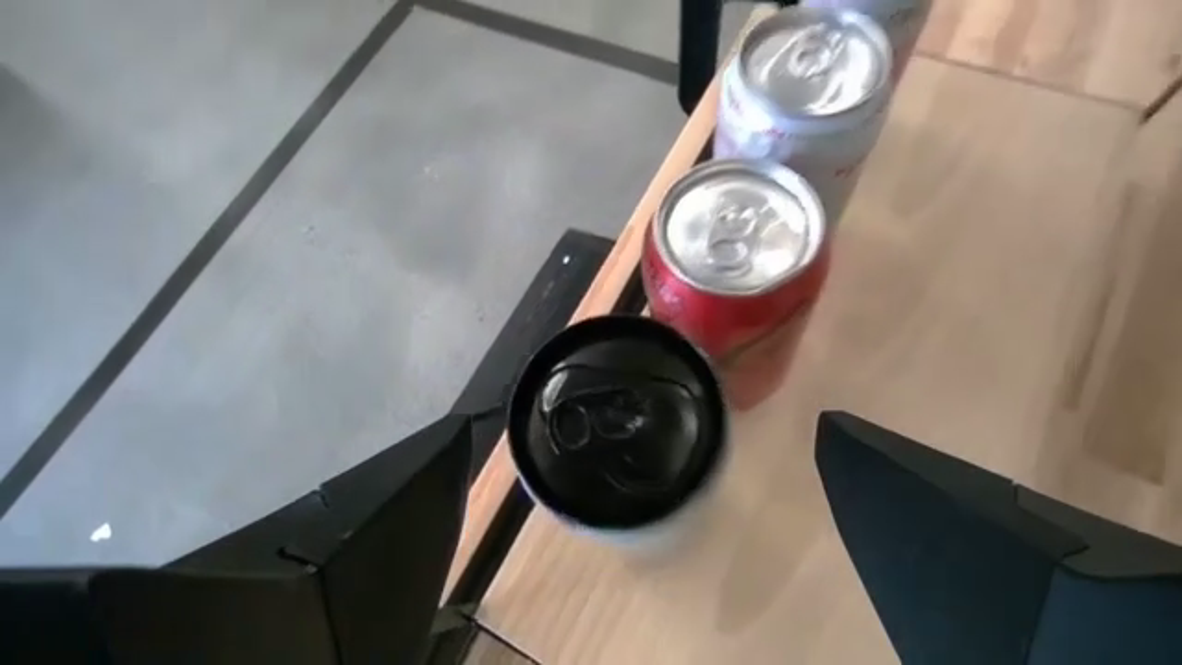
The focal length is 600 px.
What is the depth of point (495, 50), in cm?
170.7
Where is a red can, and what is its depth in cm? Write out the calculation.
Location: (735, 241)
Edges: (647, 238), (810, 307)
Apparent span = sqrt((810 - 647)^2 + (307 - 238)^2) = 177 px
True span: about 6.1 cm
Distance = focal length * true span / apparent span = 600 * 6.1 / 177 = 20.7 cm
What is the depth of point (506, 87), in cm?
164.5
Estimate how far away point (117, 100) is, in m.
1.848
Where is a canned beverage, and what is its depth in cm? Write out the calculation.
Location: (806, 76)
Edges: (731, 63), (878, 133)
Apparent span = sqrt((878 - 731)^2 + (133 - 63)^2) = 163 px
True span: about 6.4 cm
Distance = focal length * true span / apparent span = 600 * 6.4 / 163 = 23.6 cm
